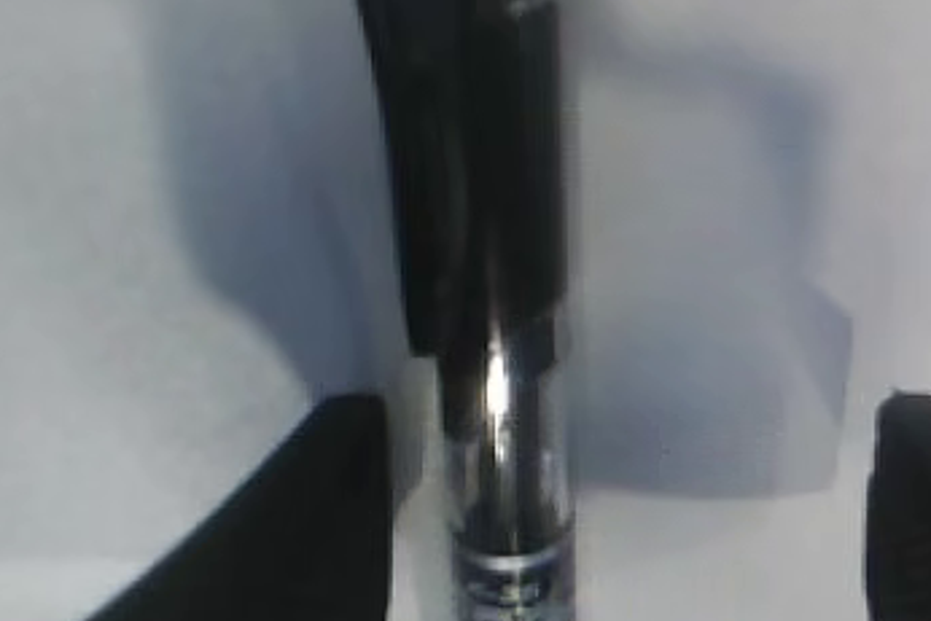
[request] To line the hand up with the black pen, how far left or right, and how far up or down? Reply in plain English.
[reply] In the plane at right angles to the fingers, the tool must move to align with the black pen by 0.01 m left and 0.02 m up.
[request] From this vantage point, how far off is the black pen? Reply in plain English.
[reply] The black pen has a depth from the camera of 0.11 m.
